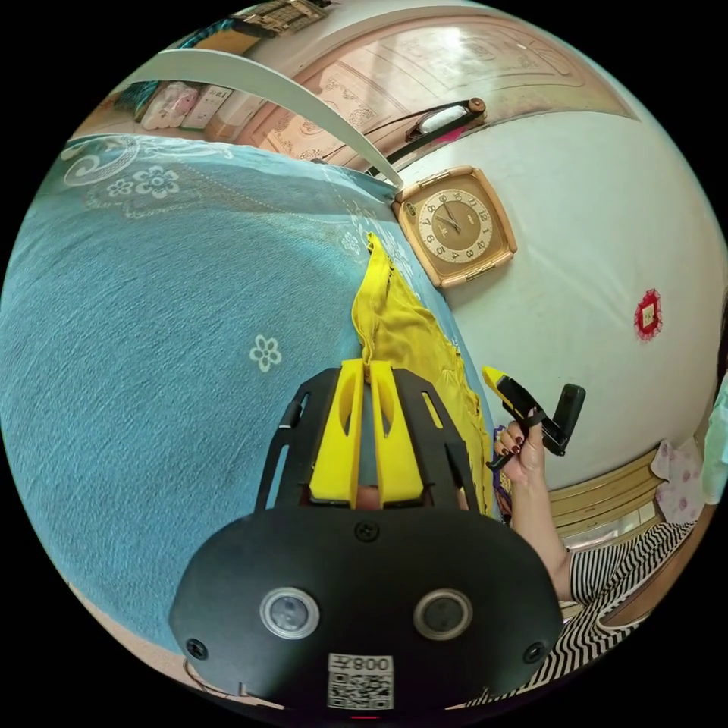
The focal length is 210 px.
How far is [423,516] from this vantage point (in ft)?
0.163

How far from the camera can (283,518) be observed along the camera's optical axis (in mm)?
48

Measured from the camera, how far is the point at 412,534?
0.046 metres

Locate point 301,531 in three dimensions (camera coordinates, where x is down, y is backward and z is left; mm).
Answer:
(44, -46, 18)

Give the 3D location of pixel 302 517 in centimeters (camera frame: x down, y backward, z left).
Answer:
(4.1, -4.9, 1.8)

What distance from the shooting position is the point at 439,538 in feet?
0.145

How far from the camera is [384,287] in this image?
39.5 centimetres

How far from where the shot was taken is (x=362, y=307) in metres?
0.315

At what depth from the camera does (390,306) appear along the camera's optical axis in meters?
0.419

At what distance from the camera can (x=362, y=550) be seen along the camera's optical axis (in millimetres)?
43

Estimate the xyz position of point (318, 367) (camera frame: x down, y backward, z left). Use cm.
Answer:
(-0.2, -21.4, 5.2)

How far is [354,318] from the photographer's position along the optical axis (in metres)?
0.296
